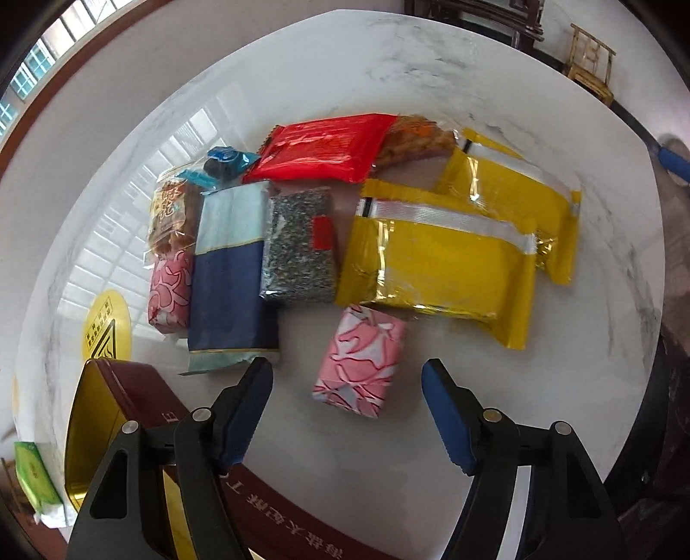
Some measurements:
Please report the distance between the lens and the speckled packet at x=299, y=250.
about 12 centimetres

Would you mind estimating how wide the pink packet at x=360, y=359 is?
about 3 centimetres

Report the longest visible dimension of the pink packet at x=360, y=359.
about 5 centimetres

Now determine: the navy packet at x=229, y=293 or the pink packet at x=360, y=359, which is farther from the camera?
the navy packet

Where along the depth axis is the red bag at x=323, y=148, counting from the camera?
about 14 centimetres

